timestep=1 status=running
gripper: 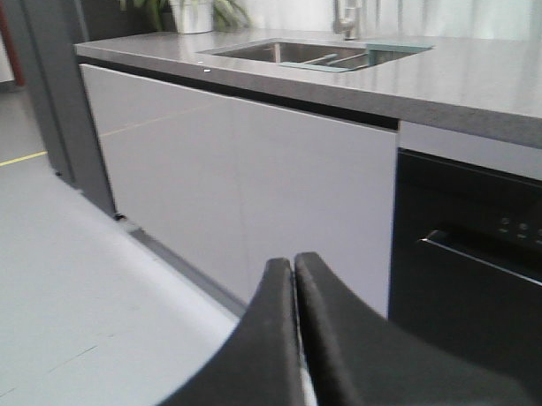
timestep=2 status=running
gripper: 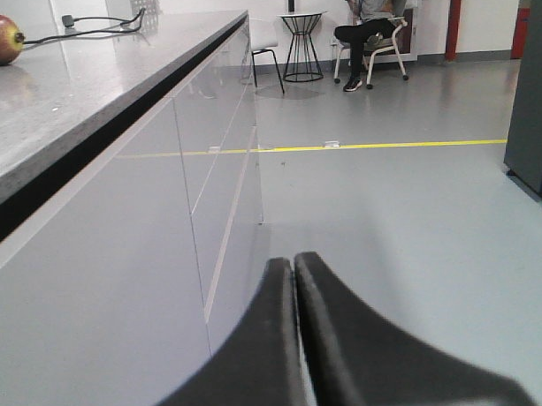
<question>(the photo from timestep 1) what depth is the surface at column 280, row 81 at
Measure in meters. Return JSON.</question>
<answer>{"answer_m": 0.889}</answer>
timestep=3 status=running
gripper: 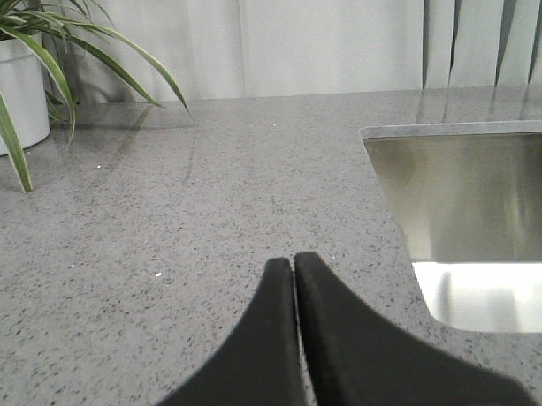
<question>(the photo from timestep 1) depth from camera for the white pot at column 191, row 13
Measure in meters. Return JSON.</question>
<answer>{"answer_m": 1.626}</answer>
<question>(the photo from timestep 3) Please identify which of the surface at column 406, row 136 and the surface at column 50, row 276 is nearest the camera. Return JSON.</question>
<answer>{"answer": "surface at column 50, row 276"}</answer>
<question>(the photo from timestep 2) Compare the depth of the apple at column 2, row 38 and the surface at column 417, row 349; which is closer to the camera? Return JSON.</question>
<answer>{"answer": "surface at column 417, row 349"}</answer>
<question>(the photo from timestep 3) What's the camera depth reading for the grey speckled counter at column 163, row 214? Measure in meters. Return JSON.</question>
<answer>{"answer_m": 0.361}</answer>
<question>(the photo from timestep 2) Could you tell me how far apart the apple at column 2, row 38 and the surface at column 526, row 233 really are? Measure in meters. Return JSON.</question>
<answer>{"answer_m": 1.823}</answer>
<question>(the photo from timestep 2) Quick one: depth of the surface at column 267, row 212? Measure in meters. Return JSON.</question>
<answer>{"answer_m": 2.034}</answer>
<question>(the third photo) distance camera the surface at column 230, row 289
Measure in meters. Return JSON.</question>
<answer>{"answer_m": 0.271}</answer>
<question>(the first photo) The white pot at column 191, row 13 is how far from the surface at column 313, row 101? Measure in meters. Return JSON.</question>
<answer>{"answer_m": 1.017}</answer>
